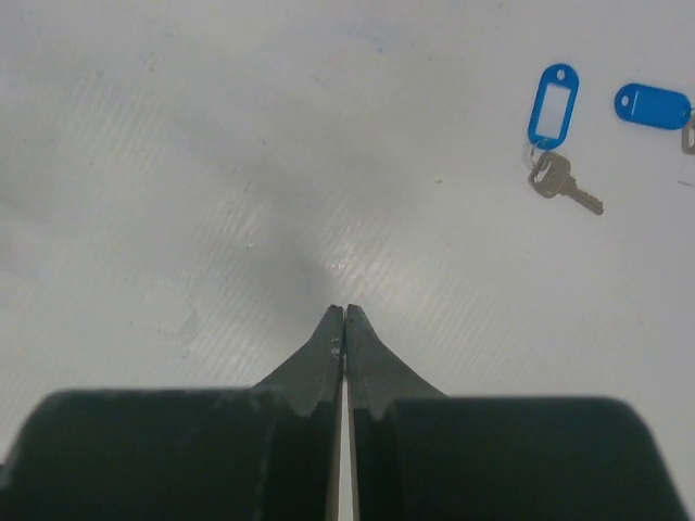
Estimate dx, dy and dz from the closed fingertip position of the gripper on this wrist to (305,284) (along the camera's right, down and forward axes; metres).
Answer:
(-0.023, -0.007, 0.088)

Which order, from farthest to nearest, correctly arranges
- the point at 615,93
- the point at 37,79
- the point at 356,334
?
the point at 615,93, the point at 37,79, the point at 356,334

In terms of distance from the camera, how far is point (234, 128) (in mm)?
220

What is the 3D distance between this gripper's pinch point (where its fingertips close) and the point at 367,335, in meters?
0.037

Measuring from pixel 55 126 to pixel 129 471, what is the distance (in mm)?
236

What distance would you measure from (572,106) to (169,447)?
0.276 m

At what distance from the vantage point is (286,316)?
0.783ft

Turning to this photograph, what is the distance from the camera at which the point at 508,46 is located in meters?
0.234

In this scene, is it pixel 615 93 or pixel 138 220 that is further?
pixel 615 93

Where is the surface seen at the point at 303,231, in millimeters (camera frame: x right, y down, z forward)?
(-25, -19, 233)

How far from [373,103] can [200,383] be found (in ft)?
0.597

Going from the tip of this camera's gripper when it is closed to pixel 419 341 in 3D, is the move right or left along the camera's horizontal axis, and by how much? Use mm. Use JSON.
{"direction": "right", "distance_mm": 44}

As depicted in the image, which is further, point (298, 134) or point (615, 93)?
point (615, 93)

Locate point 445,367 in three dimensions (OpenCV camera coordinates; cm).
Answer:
(5.9, 6.1, 25.7)

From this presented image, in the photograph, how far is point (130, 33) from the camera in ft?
0.678

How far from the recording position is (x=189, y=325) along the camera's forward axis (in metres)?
0.232

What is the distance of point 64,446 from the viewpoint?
31mm

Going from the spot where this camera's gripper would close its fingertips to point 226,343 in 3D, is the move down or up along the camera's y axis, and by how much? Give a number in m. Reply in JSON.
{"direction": "down", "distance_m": 0.026}

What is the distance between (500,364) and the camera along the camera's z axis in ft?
0.858

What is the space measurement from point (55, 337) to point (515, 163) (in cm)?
27.1

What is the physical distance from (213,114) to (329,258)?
0.318ft

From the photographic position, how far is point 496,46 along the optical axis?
0.763 feet

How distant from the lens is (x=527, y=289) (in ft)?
0.842

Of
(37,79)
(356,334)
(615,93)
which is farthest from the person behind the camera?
(615,93)

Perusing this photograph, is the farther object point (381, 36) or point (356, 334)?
point (381, 36)

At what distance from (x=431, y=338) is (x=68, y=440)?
234 mm

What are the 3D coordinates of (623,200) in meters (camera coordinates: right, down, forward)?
(0.168, -0.040, 0.257)
